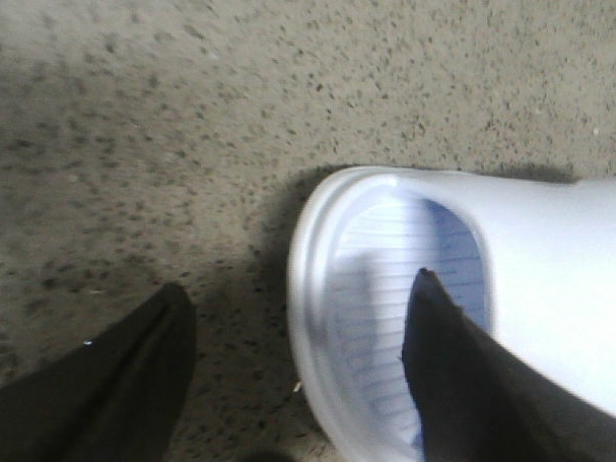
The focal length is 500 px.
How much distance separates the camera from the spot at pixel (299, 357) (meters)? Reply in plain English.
Seen from the camera, the spot at pixel (299, 357) lies at a depth of 0.131 m.

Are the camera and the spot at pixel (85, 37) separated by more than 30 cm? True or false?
false

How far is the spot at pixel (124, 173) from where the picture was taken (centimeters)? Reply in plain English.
Measured from the camera, the spot at pixel (124, 173) is 13.2 cm away.

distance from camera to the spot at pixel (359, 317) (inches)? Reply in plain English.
Measured from the camera, the spot at pixel (359, 317) is 5.4 in away.

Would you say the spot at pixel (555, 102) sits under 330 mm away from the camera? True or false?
true

